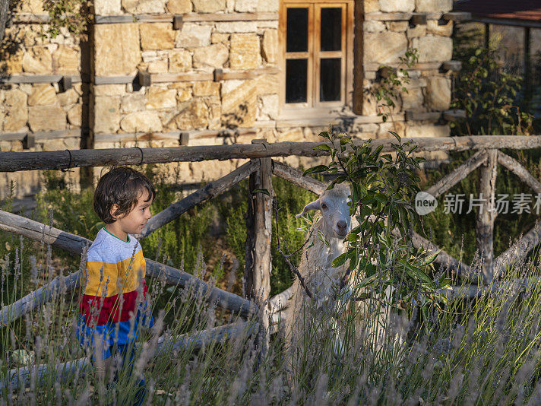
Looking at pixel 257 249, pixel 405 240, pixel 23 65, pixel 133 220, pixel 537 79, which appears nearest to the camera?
pixel 133 220

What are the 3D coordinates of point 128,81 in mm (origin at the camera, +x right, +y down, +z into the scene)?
(-1538, -1309, 7564)

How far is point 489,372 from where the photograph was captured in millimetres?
2383

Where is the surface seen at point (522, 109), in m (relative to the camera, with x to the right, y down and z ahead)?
(3.72, -1.38, 10.28)

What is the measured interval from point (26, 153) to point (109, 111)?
393cm

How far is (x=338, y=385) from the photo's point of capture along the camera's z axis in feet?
8.03

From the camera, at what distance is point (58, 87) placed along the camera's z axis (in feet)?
25.2

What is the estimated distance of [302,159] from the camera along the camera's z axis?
8.00m

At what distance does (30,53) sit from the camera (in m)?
7.48

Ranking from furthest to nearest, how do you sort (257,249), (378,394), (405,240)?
(257,249) > (405,240) > (378,394)

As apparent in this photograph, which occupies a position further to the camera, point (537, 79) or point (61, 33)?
point (537, 79)

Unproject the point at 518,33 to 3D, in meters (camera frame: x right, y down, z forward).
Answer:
(12.51, -8.52, 35.06)

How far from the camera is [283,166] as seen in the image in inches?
172

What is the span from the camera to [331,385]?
275cm

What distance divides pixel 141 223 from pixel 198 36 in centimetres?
505

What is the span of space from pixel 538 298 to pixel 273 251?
250 cm

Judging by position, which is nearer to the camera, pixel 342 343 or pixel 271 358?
pixel 271 358

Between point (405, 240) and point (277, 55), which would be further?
point (277, 55)

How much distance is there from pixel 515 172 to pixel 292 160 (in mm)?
3195

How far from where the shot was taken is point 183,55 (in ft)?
25.2

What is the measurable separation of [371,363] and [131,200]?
121cm

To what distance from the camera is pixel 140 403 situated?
281cm

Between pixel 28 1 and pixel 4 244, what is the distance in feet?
10.9
